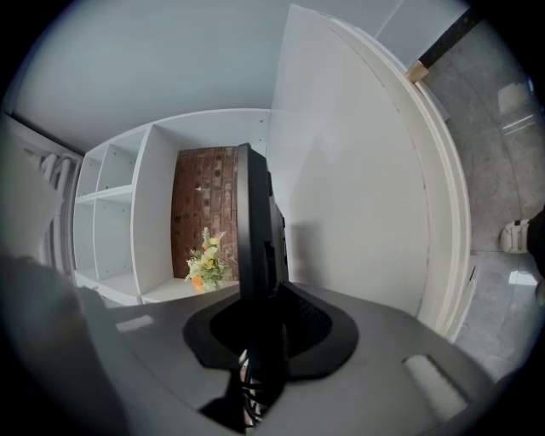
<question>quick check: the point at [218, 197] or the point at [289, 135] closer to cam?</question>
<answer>point at [289, 135]</answer>
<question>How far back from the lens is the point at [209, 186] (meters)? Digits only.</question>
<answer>0.663</answer>
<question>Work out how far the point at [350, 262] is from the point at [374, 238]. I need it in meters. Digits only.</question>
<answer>0.029</answer>
